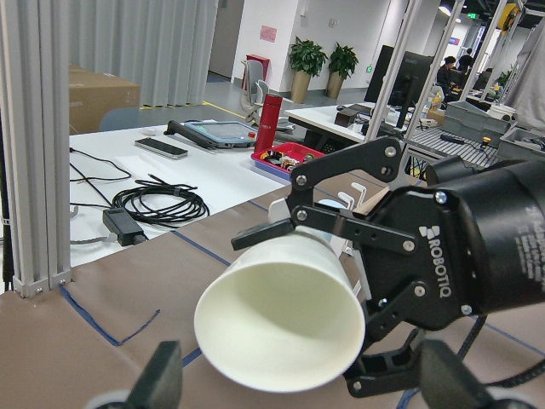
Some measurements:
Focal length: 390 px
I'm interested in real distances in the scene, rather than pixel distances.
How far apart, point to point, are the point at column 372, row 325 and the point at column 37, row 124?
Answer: 405 mm.
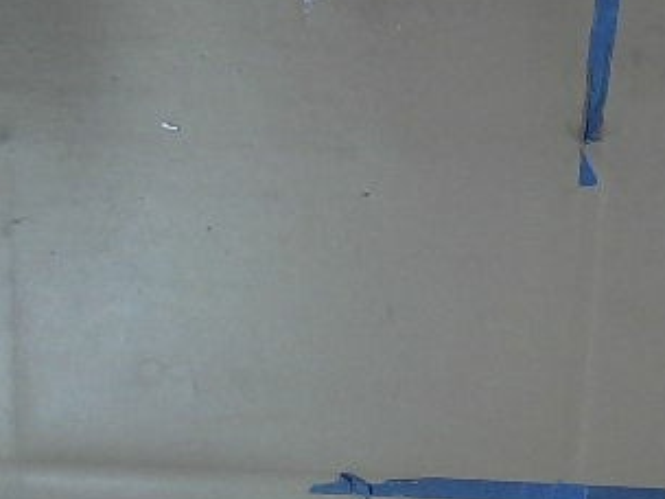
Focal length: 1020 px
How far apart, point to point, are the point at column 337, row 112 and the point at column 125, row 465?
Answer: 183 mm.
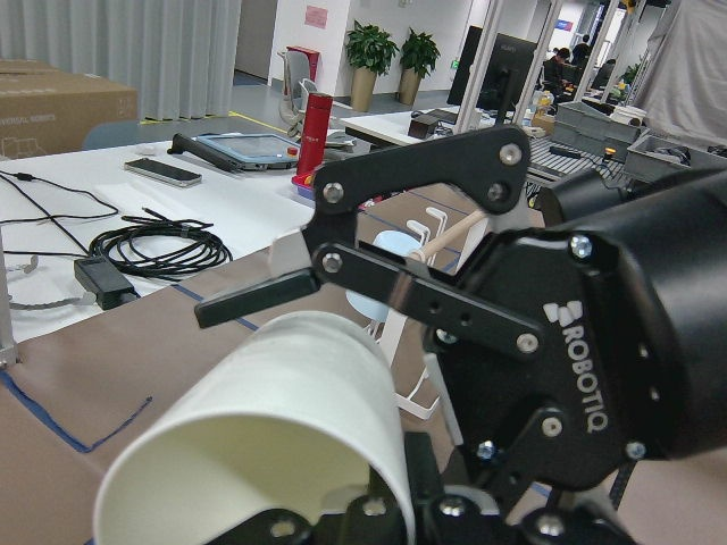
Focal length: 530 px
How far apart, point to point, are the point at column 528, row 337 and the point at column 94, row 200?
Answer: 1082 mm.
